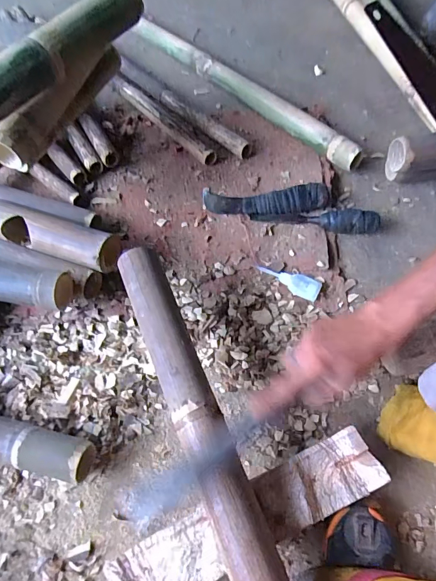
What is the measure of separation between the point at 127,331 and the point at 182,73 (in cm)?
63.8

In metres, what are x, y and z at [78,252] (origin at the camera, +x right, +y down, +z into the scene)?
(-0.186, -0.049, 0.534)

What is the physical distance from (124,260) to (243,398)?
0.233 m

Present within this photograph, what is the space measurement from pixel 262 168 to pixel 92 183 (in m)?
0.296

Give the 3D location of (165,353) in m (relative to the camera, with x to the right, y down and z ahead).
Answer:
(-0.058, 0.070, 0.427)

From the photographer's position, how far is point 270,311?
55.9cm

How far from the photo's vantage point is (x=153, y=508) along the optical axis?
0.435m

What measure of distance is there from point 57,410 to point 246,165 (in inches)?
19.85

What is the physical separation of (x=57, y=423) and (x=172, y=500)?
0.172 meters

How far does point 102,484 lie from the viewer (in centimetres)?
45.1

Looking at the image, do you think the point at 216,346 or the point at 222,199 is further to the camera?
the point at 222,199

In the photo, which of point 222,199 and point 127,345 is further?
point 222,199

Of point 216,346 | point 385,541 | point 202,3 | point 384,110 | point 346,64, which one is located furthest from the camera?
point 202,3

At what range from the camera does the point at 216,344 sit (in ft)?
1.755

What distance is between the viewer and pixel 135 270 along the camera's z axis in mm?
474

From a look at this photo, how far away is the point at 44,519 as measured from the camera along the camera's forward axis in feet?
1.419

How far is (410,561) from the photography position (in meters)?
0.393

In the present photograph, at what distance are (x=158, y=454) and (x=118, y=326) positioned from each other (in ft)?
0.613

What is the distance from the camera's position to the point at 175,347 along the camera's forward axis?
427 millimetres

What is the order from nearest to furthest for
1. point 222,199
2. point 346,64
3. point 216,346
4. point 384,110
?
1. point 216,346
2. point 222,199
3. point 384,110
4. point 346,64

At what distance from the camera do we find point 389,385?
50.3 cm

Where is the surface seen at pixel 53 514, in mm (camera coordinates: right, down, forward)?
(-188, 258, 435)

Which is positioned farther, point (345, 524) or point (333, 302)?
point (333, 302)
